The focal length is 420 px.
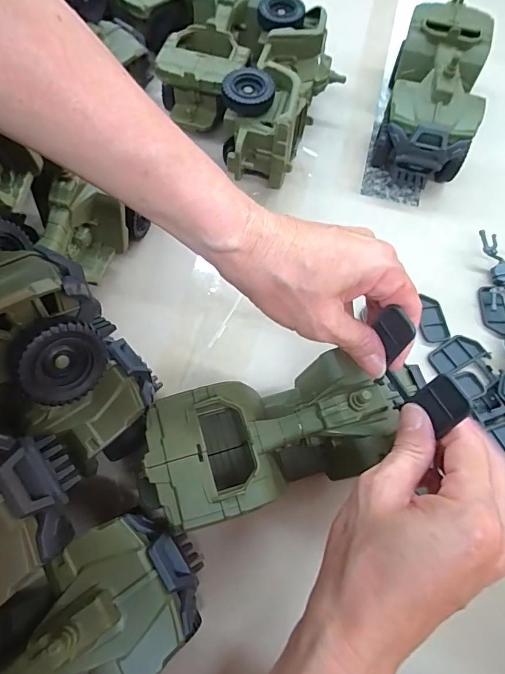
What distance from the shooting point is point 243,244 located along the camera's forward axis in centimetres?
19.4

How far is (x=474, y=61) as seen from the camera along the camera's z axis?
0.403m

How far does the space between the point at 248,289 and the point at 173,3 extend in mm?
396

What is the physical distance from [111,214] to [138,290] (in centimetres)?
6.9

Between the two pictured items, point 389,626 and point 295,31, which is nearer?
point 389,626

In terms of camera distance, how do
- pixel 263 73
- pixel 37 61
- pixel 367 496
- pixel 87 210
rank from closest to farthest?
pixel 37 61
pixel 367 496
pixel 87 210
pixel 263 73

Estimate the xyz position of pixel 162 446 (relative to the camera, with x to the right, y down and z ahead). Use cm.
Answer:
(-5.4, 6.5, 24.7)

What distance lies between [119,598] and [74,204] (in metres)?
0.260

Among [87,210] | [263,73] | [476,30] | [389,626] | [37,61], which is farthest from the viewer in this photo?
[476,30]

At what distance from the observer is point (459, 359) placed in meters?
0.349

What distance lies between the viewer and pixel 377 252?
8.20 inches

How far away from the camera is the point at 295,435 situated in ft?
0.854

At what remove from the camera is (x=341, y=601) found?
17.9 centimetres

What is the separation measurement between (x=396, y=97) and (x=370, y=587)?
0.378 meters

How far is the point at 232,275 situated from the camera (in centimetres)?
20.6

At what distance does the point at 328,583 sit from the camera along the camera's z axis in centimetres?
18.6

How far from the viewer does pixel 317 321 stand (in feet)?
0.689

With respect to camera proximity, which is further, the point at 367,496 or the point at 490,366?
the point at 490,366

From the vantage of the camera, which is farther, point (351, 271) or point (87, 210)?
point (87, 210)

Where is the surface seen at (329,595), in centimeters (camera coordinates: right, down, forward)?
(3.3, 11.2, 18.3)

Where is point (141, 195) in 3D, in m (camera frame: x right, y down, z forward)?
(-0.049, -0.063, 0.183)

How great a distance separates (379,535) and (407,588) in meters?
0.021

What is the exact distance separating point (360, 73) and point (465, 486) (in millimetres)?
459
